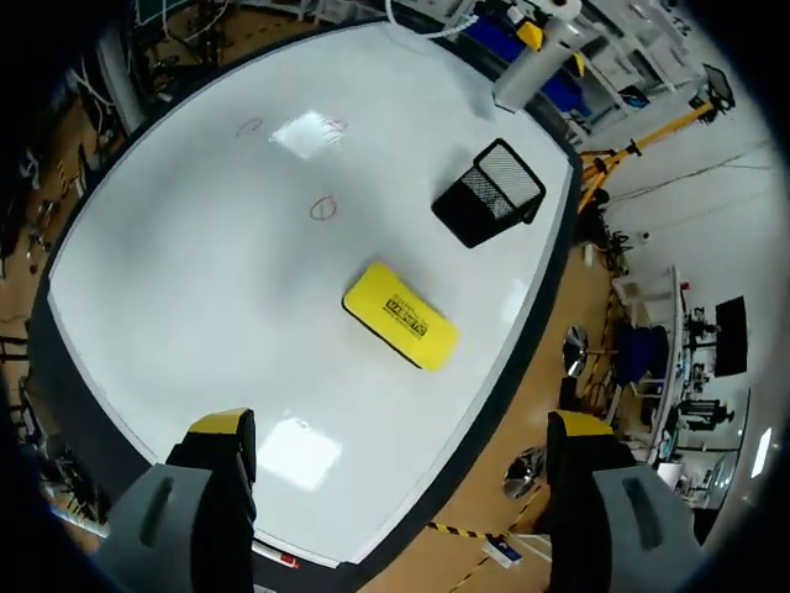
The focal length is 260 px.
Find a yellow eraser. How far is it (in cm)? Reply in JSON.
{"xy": [379, 299], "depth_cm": 22.7}
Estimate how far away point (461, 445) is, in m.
0.27
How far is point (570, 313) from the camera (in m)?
1.56
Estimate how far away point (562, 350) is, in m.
1.48
